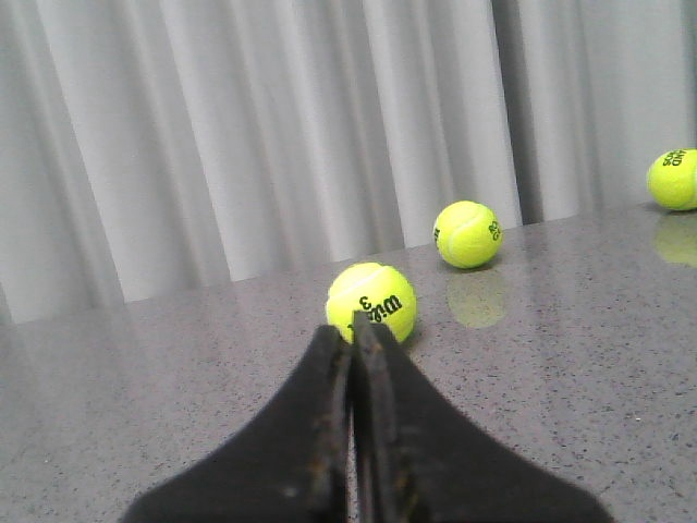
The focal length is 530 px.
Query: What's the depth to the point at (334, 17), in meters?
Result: The depth is 0.64 m.
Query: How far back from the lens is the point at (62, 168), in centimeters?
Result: 68 cm.
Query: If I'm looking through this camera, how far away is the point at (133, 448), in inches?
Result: 14 in from the camera.
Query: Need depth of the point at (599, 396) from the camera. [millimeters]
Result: The camera is 295 mm from the point at (599, 396).
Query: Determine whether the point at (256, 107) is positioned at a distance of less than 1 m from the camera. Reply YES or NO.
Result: YES
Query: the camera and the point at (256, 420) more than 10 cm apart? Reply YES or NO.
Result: NO
